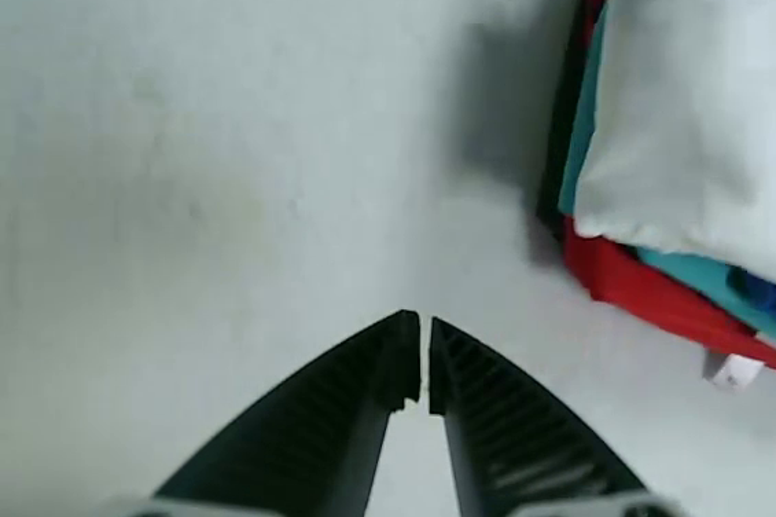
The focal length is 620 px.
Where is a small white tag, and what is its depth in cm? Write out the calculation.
Pixel: (739, 370)
Edges: (725, 388), (748, 358)
Span in pixels = sqrt((748 - 725)^2 + (388 - 358)^2) = 38 px
Actual span: about 1.6 cm
Distance from the camera = focal length * actual span / span in pixels = 620 * 1.6 / 38 = 26.1 cm
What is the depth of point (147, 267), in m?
0.224
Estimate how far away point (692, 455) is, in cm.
25.0
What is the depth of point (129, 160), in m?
0.231
